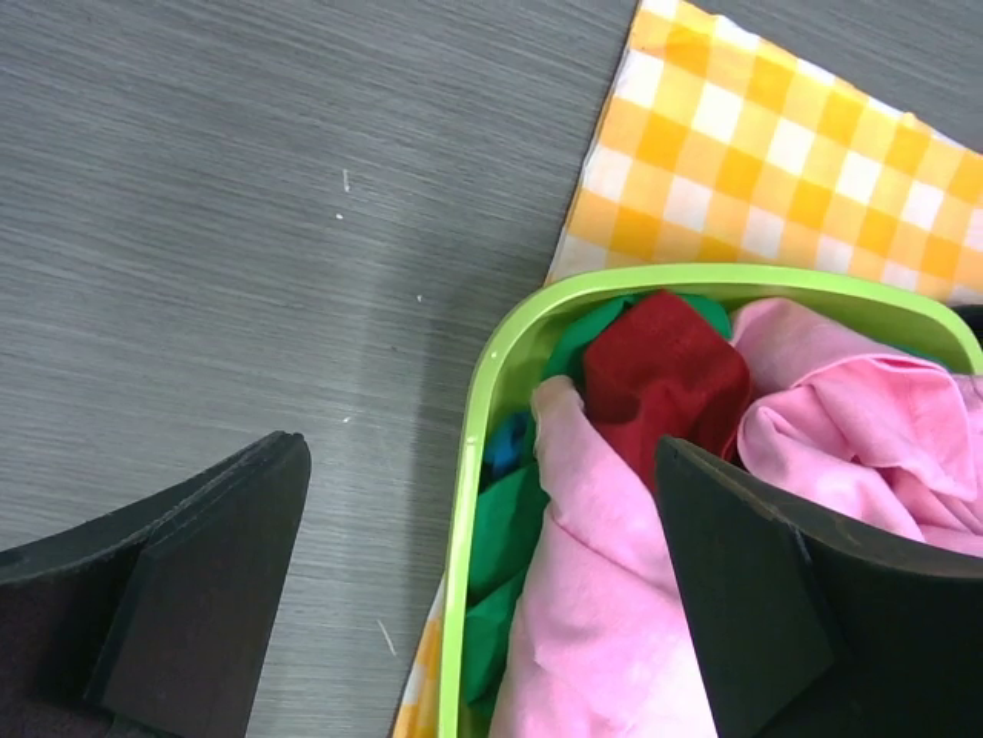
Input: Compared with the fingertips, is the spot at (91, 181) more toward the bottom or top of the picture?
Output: top
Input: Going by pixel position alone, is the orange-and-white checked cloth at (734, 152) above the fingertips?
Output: yes
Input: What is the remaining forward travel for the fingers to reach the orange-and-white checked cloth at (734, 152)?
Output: roughly 22.6 cm
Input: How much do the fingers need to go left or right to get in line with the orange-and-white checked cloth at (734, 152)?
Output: 14.1 cm to the right
